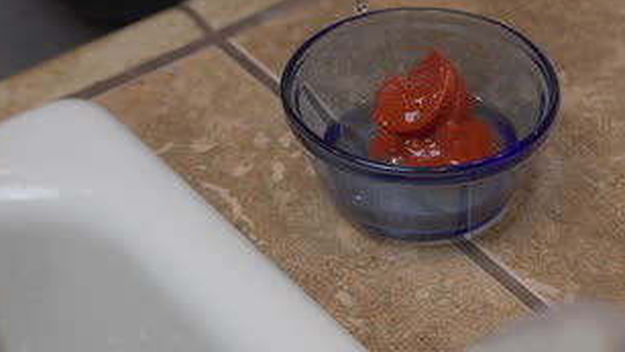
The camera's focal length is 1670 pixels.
**Question:** distance camera the spot at (283, 3)
Measure in inches. Roughly is fine.
**Answer:** 30 inches, roughly.

**Question:** Depth to the blue glass bowl at (349, 123), please. Measure in inches. Roughly is fine.
**Answer:** 26 inches from the camera.

**Question:** how far is it the red tomato paste at (428, 119) to the blue glass bowl at (349, 123)
Measure in inches. Roughly is fine.
**Answer:** 2 inches

**Question:** Can you estimate how far the spot at (202, 269) is from the clear glass bowl rim at (426, 171) in inches? Roughly is fine.
**Answer:** Roughly 3 inches.

**Question:** what is distance of the clear glass bowl rim at (426, 171) to the camera
Measure in inches. Roughly is fine.
**Answer:** I'd say 24 inches.

**Question:** Between the spot at (202, 269) and the spot at (393, 23), which is nearer the lens?
**Answer:** The spot at (202, 269) is closer.

**Question:** Find the depth of the red tomato paste at (428, 119). Measure in inches. Roughly is fine.
**Answer:** Its depth is about 24 inches.

